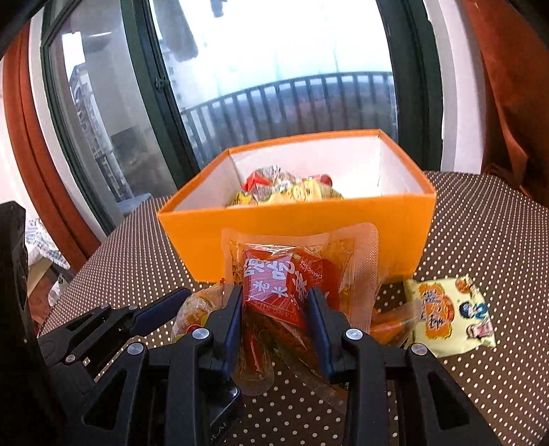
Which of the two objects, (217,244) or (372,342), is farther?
(217,244)

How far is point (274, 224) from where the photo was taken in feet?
0.658

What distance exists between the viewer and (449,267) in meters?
0.213

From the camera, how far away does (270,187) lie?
1.075ft

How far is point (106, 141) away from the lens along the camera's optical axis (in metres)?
0.895

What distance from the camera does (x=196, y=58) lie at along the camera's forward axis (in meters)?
0.532

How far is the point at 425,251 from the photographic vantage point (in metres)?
0.246

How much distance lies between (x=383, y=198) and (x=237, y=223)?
0.133m

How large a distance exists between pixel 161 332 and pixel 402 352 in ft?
0.911

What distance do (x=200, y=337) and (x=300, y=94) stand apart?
657mm

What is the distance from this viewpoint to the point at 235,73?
0.554 meters

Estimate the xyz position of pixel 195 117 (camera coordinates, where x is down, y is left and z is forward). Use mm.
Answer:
(-370, 273, 670)

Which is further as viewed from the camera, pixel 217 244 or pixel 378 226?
pixel 217 244

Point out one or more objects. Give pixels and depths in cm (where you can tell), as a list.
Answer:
- pale yellow cartoon-printed snack bag [450,314]: 14.7 cm
- red label [289,278]: 11.3 cm
- orange packet [389,321]

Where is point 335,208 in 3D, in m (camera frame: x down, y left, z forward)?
(-0.012, -0.050, 0.177)

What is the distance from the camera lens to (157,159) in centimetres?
89.6

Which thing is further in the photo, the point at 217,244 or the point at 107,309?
the point at 217,244

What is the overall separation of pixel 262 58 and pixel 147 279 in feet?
2.080
